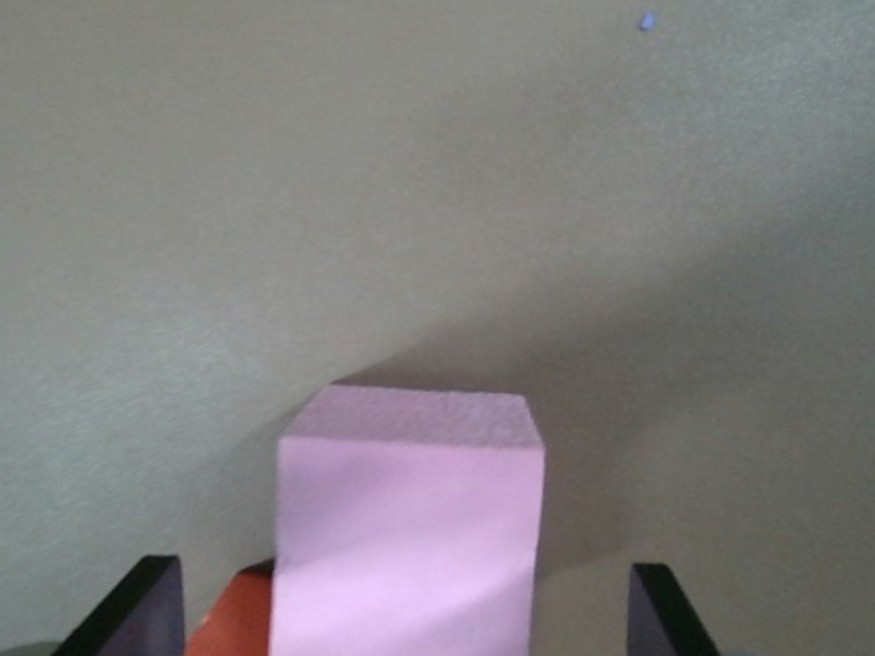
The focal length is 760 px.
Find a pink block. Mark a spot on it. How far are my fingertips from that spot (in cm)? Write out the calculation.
Where the fingertips would meet: pixel (406, 602), depth ~ 16.4 cm
Pink block: pixel (412, 492), depth ~ 17.0 cm
Ahead = object depth - fingertip depth = 17.0 - 16.4 = 0.6 cm
Right of the fingertips ~ 0.1 cm
Down from the fingertips ~ -2.3 cm
Straight-line distance = sqrt(ahead**2 + right**2 + down**2) = sqrt(0.6**2 + 0.1**2 + (-2.3)**2) = 2.4 cm
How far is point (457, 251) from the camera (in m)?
0.224
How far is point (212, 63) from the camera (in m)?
0.220
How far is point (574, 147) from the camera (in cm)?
22.1
